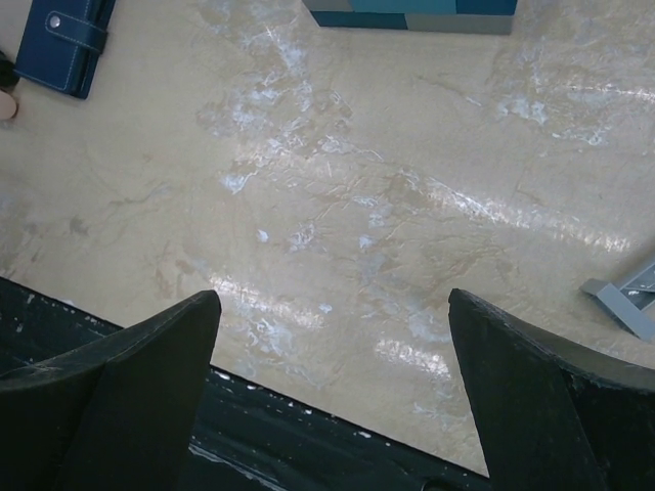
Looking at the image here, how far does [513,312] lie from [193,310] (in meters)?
0.195

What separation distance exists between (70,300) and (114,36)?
23.2 cm

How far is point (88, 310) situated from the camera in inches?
13.71

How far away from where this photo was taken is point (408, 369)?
0.264m

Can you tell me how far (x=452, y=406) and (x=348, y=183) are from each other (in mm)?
161

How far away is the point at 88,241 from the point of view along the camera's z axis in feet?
1.140

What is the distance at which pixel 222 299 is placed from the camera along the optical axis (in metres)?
0.307

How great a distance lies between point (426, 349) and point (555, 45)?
0.200 m

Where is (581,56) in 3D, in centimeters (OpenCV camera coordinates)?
(14.3, -11.3, 23.1)

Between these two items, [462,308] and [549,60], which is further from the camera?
[549,60]

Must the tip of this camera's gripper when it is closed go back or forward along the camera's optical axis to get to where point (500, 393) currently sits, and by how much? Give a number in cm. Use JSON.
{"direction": "back", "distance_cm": 4.5}

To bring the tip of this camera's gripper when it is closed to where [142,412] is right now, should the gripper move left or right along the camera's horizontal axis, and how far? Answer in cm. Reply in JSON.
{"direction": "left", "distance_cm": 4.3}

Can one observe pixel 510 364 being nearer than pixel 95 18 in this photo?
Yes

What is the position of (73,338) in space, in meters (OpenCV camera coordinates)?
(-0.231, 0.076, 0.350)

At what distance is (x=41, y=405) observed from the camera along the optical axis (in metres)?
0.062

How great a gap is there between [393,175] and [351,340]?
4.51 inches

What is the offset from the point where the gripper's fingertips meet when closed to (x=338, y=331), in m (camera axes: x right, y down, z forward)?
(0.003, 0.038, 0.129)

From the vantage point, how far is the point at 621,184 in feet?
0.742

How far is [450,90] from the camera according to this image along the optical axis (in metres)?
0.254

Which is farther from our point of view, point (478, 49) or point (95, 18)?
point (95, 18)

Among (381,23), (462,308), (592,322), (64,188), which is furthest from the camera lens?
(64,188)

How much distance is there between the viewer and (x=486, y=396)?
11.4 centimetres

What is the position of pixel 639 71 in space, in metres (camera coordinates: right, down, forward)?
(0.170, -0.101, 0.223)

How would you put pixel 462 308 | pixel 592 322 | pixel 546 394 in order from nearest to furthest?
pixel 546 394
pixel 462 308
pixel 592 322

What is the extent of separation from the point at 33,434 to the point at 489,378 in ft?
0.340

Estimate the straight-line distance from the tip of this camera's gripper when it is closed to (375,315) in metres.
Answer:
0.127

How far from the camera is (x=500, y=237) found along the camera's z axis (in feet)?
0.808
